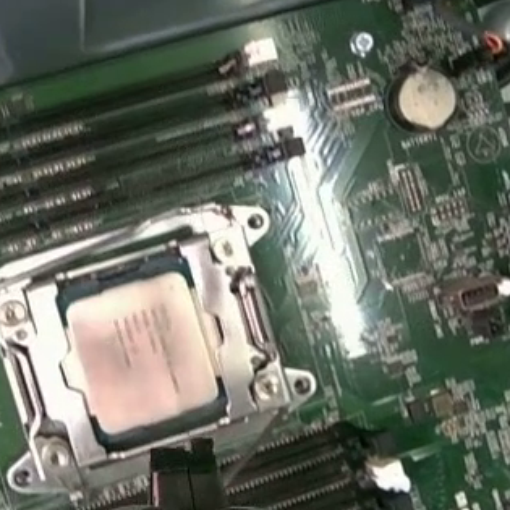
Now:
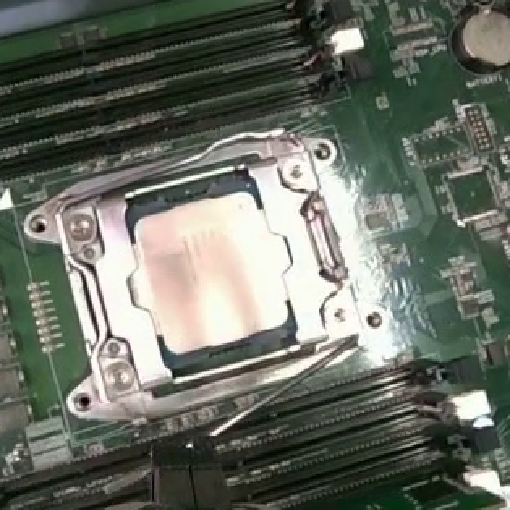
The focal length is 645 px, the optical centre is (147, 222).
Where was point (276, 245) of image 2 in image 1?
[207, 323]
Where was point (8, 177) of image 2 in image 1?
out of view
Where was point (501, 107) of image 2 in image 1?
[434, 167]
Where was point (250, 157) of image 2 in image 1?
[181, 234]
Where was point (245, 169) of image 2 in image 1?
[176, 246]
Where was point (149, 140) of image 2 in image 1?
[80, 216]
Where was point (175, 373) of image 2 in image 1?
[110, 448]
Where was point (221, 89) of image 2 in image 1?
[152, 161]
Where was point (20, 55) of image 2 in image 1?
out of view
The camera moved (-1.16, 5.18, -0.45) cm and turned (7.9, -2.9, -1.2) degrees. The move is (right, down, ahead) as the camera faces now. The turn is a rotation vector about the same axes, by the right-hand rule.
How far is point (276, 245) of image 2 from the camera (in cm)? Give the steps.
In image 1: (207, 323)
Lens distortion: small
With the camera's turn undone = (207, 323) rotated by (-7.9, 2.9, 1.2) degrees = (239, 419)
Shift in y = 419 - 245 = 174 px
Pixels from centre = 419 - 222 = 197 px
Depth = (focal length × move down - pixels from centre × move ahead) / shift = (645 × 5.18 - 197 × (-0.45)) / 174 = (3341.1 - (-88.65)) / 174 = 3429.75 / 174 = 19.7 cm
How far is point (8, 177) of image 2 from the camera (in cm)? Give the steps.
In image 1: out of view, so can't triangulate
Depth ≈ 20.2 cm
